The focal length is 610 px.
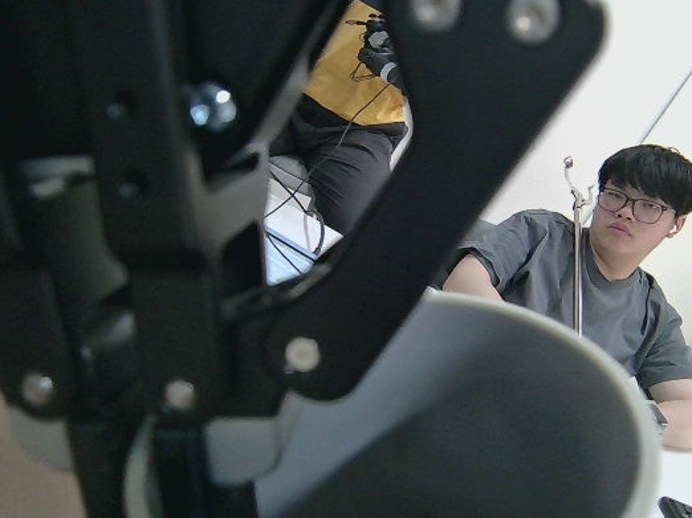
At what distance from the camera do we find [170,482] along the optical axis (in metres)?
0.112

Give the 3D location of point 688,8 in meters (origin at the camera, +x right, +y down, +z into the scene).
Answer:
(1.160, -0.849, 2.064)

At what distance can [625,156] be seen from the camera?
4.110 ft

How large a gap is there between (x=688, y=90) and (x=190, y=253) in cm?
246.1

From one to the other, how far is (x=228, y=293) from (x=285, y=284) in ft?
0.038

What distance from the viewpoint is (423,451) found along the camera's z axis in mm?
157

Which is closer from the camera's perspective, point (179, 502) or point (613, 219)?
point (179, 502)

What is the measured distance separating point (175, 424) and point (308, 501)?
62mm

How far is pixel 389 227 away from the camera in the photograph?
0.087 m

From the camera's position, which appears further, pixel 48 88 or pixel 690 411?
pixel 690 411

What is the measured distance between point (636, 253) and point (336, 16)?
1315mm

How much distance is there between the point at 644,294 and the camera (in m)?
1.353

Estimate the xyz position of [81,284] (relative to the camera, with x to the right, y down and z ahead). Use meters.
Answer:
(-0.047, 0.004, 0.108)

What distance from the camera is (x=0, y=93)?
0.095 metres

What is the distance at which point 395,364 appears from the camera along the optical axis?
0.149 metres

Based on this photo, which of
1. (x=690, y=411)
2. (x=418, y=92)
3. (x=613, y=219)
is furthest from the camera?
(x=613, y=219)

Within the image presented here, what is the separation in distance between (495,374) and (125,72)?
10.2cm

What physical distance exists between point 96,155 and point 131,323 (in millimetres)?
32

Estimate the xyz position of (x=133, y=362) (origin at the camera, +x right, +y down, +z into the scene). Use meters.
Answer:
(-0.039, 0.019, 0.113)

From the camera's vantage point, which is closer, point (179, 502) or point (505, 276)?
point (179, 502)

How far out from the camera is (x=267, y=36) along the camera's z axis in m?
0.088

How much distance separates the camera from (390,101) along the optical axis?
162.8 centimetres

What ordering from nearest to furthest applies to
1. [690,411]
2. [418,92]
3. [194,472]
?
1. [418,92]
2. [194,472]
3. [690,411]
